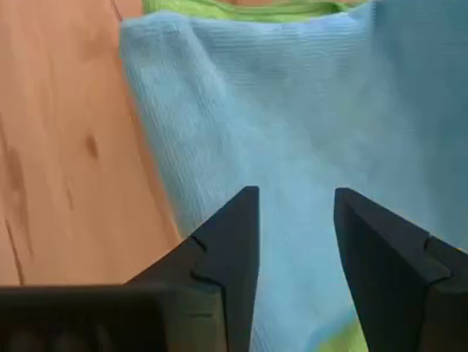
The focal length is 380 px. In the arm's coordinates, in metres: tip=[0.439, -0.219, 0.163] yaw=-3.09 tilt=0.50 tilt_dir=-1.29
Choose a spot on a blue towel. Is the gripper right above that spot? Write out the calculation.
Blue towel: at (366, 115)
Spot straight below the gripper: (312, 197)
Error right in the image ≈ 0.028 m
Error up in the image ≈ 0.044 m
Image right, in the arm's axes = (cos(yaw), sin(yaw)) = (cos(-3.09), sin(-3.09)) = (-0.999, -0.052)
Image up, in the arm's axes = (-sin(yaw), cos(yaw)) = (0.052, -0.999)
Move = error right × image right + error up × image up = 0.028 × (-0.999, -0.052) + 0.044 × (0.052, -0.999) = (-0.026, -0.045) m
Goal = tip + move = (0.439, -0.219) + (-0.026, -0.045) = (0.413, -0.264) m
Length of the move = √((-0.026)² + (-0.045)²) = 0.052 m
Lined up (within 0.02 m)? 0.052 ≥ 0.02, so no
